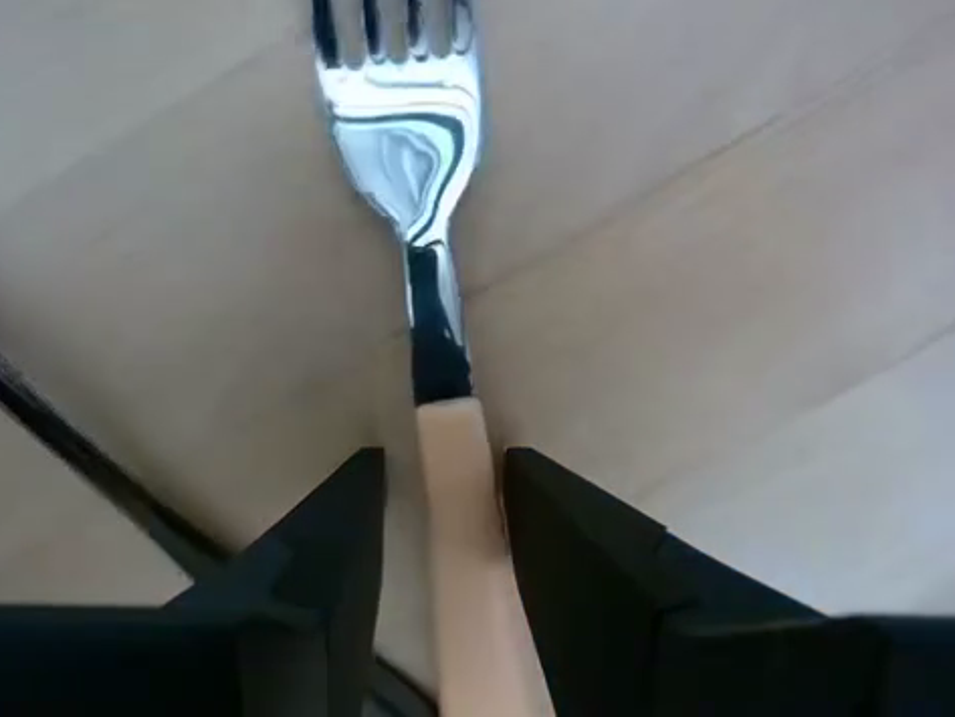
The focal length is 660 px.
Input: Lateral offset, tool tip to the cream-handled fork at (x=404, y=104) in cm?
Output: Left: 0.7 cm
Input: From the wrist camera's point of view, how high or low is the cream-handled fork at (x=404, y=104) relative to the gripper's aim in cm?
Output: Up: 5.8 cm
